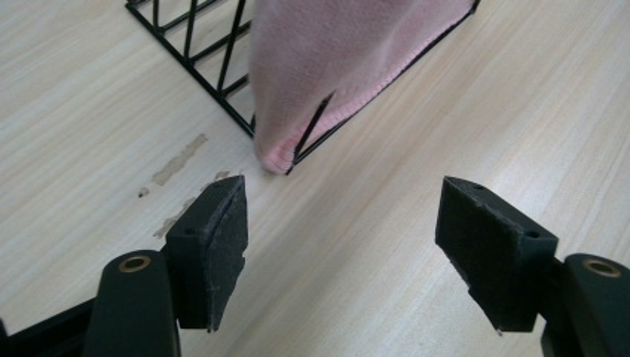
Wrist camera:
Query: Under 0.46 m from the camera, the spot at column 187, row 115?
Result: Yes
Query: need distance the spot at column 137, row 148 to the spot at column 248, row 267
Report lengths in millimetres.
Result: 97 mm
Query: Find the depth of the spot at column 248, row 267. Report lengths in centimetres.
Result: 17.4 cm
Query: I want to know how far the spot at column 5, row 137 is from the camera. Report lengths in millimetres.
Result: 188 mm
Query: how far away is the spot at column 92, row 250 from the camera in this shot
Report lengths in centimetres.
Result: 17.0 cm
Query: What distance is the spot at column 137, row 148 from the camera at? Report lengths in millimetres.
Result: 190 mm
